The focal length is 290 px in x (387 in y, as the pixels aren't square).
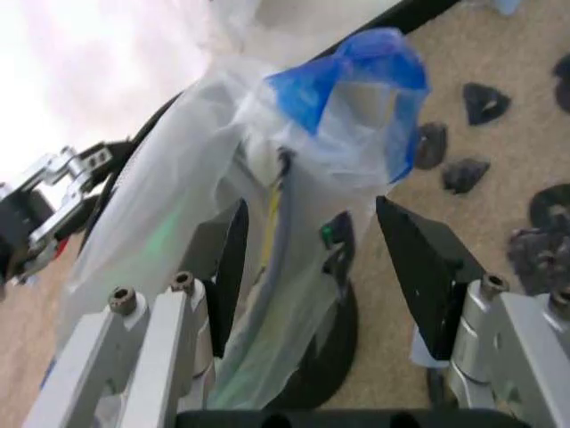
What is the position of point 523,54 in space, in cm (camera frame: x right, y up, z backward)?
(34.9, 17.2, -40.8)

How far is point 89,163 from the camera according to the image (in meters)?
0.240

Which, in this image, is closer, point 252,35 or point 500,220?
point 500,220

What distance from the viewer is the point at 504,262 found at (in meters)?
0.338

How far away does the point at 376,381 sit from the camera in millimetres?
370

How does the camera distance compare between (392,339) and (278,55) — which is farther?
(278,55)

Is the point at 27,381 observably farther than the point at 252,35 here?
Yes

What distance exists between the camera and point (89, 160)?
241 mm

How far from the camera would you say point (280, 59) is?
540 millimetres

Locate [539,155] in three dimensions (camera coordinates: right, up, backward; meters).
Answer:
(0.326, 0.056, -0.358)

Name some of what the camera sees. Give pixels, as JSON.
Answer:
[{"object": "bag", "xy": [267, 224]}]

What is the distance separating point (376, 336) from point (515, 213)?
0.206 m

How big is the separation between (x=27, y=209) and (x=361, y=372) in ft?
1.237

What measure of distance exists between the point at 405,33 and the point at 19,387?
3.675 ft

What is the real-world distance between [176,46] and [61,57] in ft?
0.666

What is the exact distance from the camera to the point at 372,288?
408mm

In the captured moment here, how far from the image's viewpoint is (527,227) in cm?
33.8

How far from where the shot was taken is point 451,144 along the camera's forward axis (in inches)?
16.40
